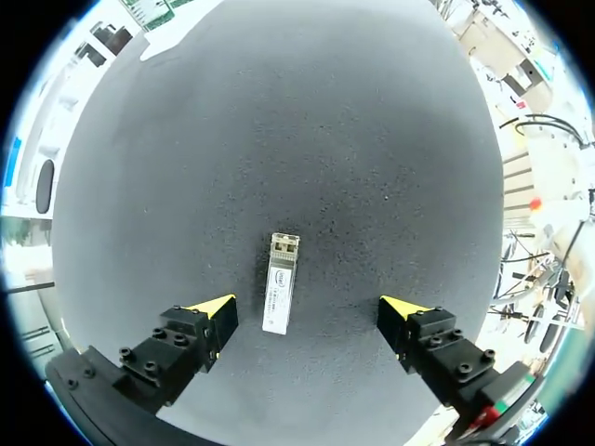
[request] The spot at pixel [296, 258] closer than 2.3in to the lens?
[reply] No
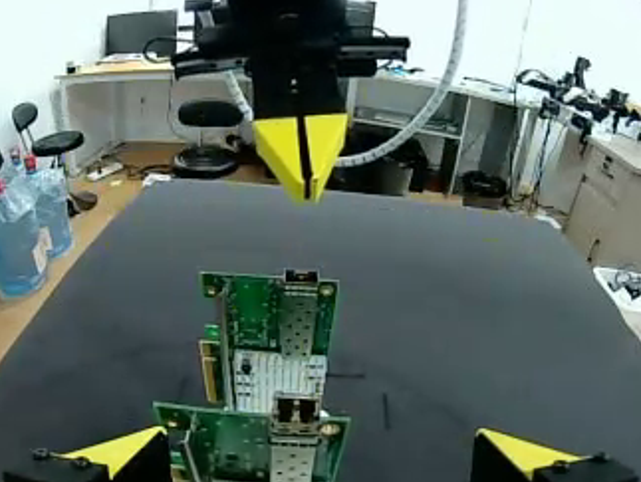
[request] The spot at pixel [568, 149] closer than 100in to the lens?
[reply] Yes
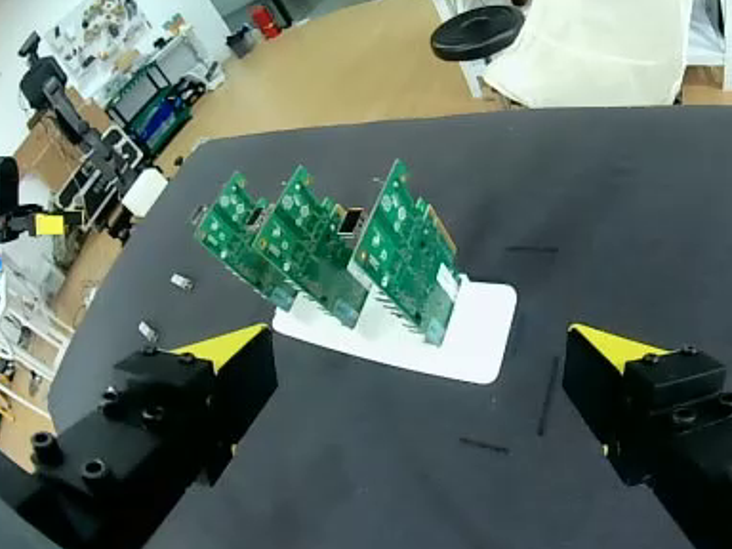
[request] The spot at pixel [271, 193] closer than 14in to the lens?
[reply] No
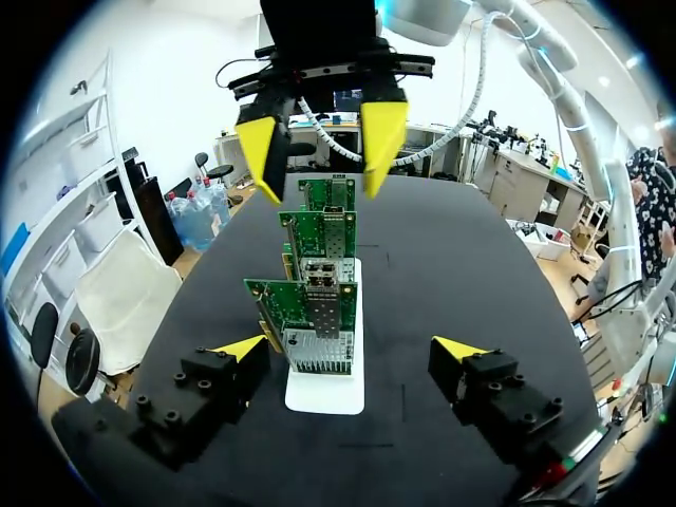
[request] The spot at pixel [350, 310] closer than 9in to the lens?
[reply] Yes
